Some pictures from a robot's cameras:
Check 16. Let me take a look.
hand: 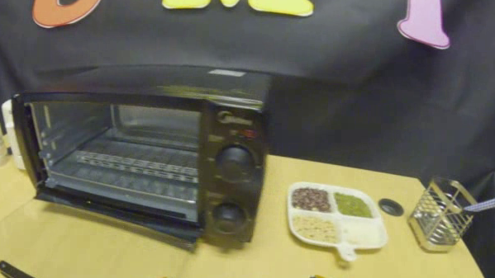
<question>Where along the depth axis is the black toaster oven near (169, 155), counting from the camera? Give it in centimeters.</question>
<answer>About 43.6 centimeters</answer>
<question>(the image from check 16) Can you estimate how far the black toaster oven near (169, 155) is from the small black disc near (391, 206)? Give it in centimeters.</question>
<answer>About 41.1 centimeters</answer>
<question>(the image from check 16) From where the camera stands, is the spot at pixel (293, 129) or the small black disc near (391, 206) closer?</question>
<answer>The small black disc near (391, 206)</answer>
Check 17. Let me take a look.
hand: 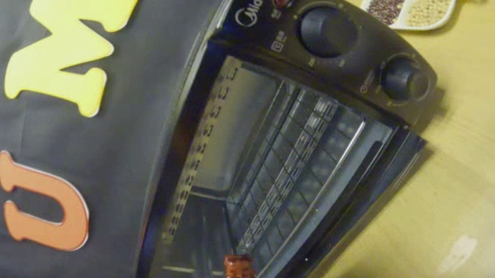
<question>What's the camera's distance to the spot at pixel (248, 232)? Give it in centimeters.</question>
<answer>About 32.9 centimeters</answer>
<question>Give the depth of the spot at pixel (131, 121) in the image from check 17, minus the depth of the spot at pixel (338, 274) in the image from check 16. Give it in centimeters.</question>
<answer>26.2 centimeters</answer>
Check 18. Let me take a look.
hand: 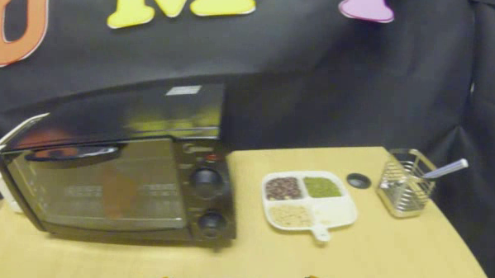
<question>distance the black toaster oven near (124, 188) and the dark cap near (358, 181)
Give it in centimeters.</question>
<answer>About 43.9 centimeters</answer>
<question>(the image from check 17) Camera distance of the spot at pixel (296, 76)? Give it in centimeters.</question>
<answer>About 16.5 centimeters</answer>
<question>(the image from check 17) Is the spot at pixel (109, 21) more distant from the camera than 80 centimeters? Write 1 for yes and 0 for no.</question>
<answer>0</answer>
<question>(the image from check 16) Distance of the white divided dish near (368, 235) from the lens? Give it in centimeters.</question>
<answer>About 33.1 centimeters</answer>
